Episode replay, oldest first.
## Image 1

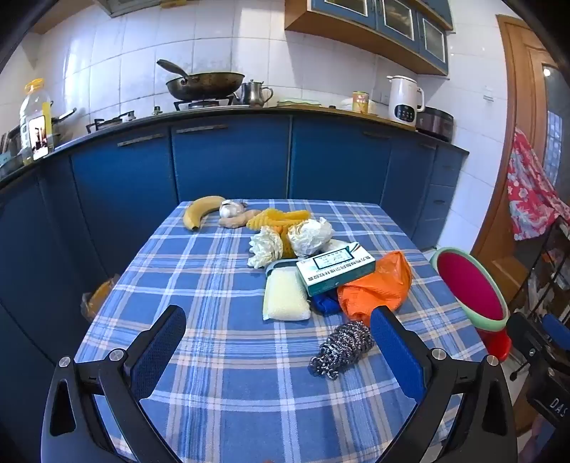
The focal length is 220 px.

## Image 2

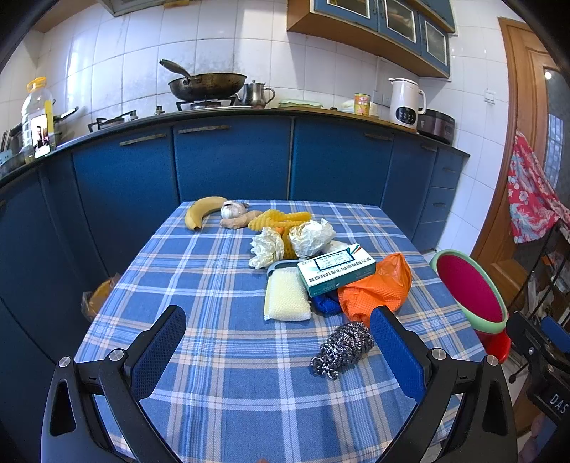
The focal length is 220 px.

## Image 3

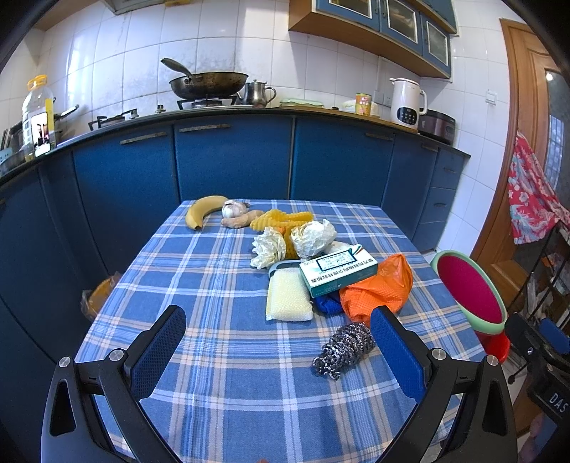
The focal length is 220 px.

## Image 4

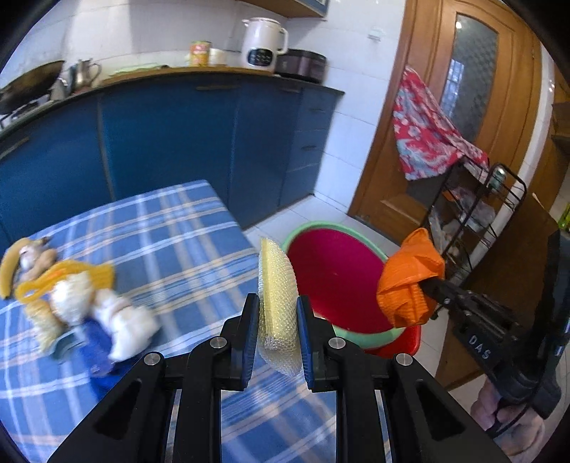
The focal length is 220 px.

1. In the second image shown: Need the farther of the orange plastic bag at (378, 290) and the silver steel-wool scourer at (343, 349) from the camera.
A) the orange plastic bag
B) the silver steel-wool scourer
A
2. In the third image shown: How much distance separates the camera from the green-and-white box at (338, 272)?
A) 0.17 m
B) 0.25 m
B
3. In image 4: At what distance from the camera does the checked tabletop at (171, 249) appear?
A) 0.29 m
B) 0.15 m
A
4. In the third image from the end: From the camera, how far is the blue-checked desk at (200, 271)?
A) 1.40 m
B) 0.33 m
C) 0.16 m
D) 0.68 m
B
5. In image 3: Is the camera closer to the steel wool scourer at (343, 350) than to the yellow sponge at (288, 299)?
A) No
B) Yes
B
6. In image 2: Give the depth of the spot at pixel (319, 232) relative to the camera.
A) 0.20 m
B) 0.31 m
B
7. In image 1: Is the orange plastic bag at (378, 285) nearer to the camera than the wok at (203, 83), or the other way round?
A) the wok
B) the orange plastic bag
B
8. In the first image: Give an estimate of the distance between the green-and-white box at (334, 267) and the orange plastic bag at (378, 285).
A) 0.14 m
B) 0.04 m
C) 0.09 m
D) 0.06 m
D
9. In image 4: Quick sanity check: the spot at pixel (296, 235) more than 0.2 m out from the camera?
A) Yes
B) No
A
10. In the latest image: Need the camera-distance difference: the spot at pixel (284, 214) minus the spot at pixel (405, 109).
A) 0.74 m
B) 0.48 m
B
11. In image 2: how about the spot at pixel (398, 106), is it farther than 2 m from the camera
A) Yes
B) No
B
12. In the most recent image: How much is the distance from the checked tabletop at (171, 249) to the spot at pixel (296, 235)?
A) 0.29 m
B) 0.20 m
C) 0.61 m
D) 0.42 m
B
